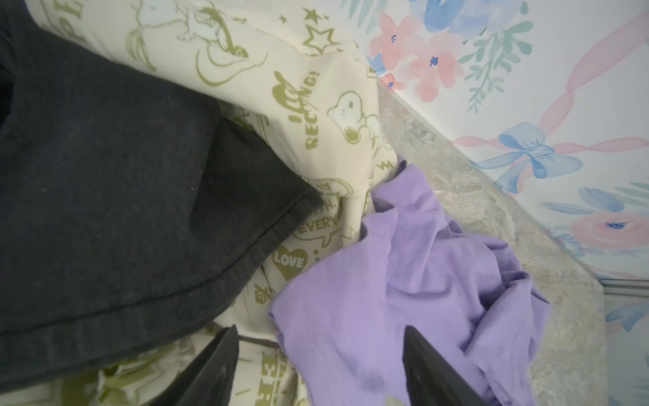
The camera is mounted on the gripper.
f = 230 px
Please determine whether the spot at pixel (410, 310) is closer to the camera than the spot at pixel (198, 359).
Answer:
no
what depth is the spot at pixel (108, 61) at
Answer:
I'd estimate 4.5 inches.
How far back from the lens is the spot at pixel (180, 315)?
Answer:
Close to 3.4 inches.
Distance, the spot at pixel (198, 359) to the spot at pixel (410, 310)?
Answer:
It comes to 9.7 inches.
